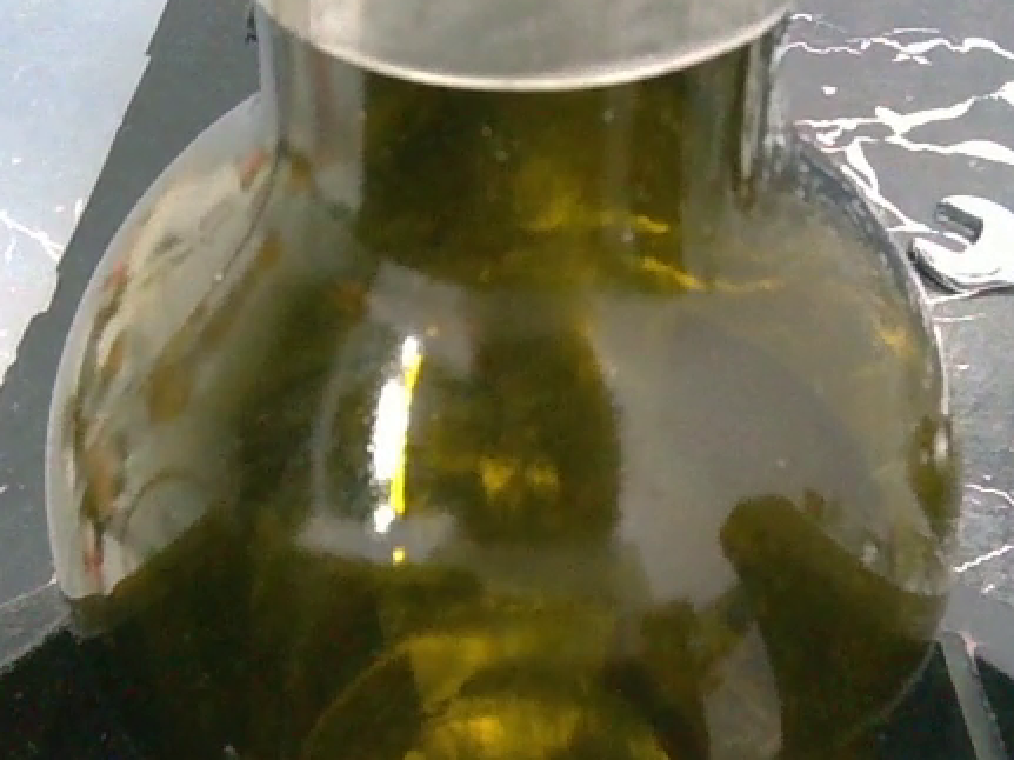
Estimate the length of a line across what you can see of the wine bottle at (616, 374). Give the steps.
Actual size ≈ 7.3 cm
Endpoints: (62, 374), (942, 374)
Size in pixels = 942 - 62 = 880 px
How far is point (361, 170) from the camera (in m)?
0.064
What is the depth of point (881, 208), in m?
0.338
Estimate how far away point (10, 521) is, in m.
0.335
